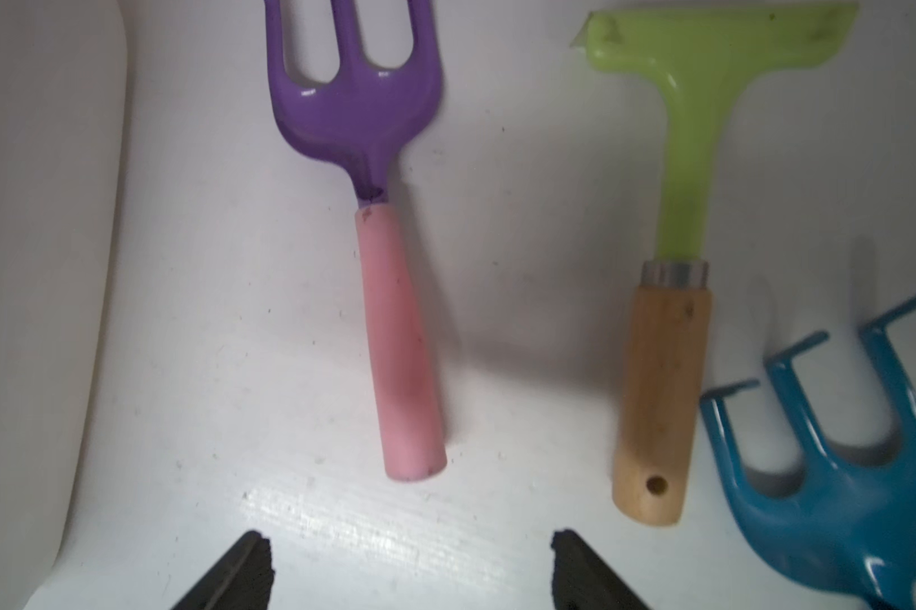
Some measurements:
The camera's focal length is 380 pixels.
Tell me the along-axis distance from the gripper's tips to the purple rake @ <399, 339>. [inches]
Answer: Looks like 2.7 in.
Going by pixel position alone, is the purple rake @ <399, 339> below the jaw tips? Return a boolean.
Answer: False.
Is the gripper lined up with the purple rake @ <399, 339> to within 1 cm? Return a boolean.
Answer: False
